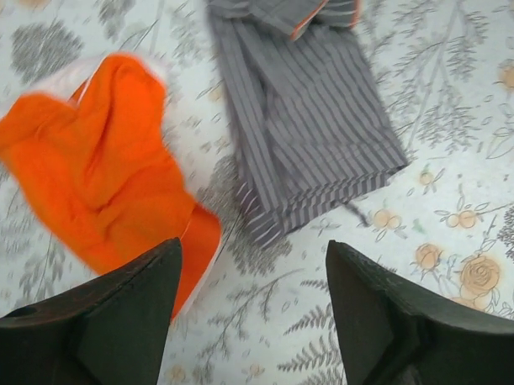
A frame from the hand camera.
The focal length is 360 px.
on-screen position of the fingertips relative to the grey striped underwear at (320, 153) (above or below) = below
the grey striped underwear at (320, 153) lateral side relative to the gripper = right
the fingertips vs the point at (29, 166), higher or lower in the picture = lower
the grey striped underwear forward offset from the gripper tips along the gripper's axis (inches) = 4.8
